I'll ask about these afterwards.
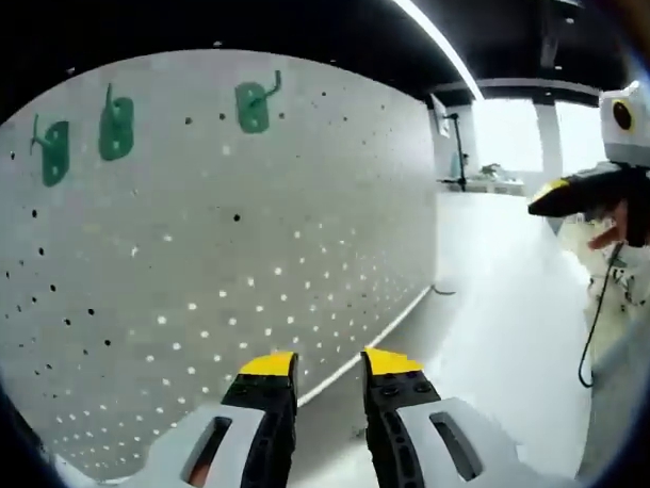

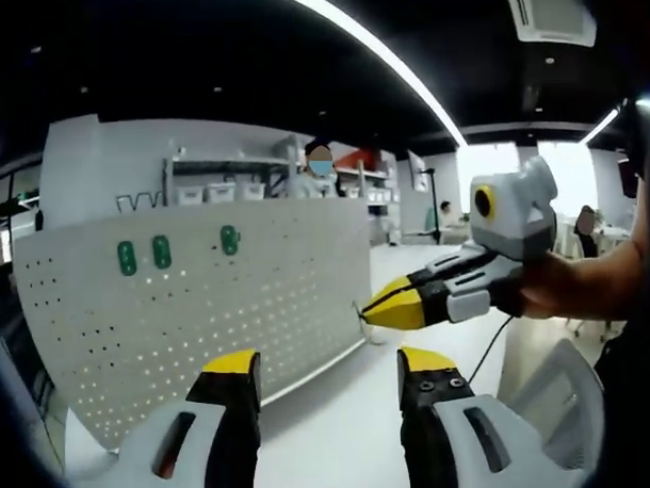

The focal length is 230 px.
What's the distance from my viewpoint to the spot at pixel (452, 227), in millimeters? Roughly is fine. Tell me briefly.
About 3045 mm.

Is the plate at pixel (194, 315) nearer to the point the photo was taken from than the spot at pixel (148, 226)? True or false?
False.

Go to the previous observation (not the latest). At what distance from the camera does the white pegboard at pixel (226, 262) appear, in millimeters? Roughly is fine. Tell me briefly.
Around 154 mm.

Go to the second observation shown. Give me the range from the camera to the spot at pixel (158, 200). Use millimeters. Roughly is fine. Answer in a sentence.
It's roughly 2071 mm from the lens.

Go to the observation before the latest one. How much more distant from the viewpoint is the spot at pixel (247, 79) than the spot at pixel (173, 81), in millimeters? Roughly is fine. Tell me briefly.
Around 37 mm deeper.

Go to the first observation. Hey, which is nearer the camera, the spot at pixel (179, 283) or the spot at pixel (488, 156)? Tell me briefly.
Going with the spot at pixel (179, 283).

